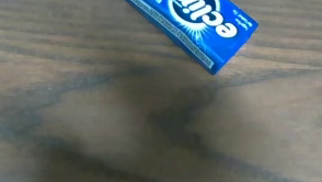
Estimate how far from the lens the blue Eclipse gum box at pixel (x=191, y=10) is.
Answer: 20.8 cm
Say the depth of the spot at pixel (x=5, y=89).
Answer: 20.4 cm
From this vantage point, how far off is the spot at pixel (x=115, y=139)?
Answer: 20.2 cm
